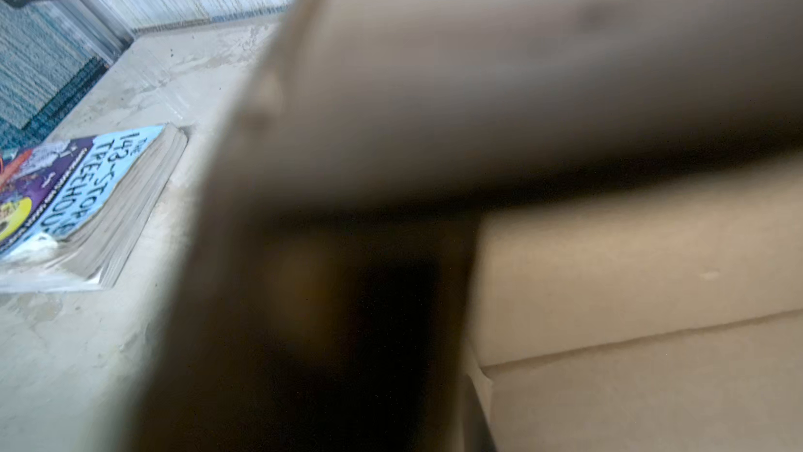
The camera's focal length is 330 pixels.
In its own camera frame, must the tool tip rise or drop to point straight at the paper box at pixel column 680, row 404?
1. up
2. down
Answer:
2. down
Give me the side offset to the paper box, measured from the fingertips.
1. 3.9 inches to the right
2. 3.9 inches to the left
Answer:
1. 3.9 inches to the right
What side-to-side motion aligns the claw with the paperback book?
1. 10.3 inches to the left
2. 10.3 inches to the right
Answer:
1. 10.3 inches to the left
What's the along-axis gap between the gripper tips and the paper box?
Answer:
1.0 inches.
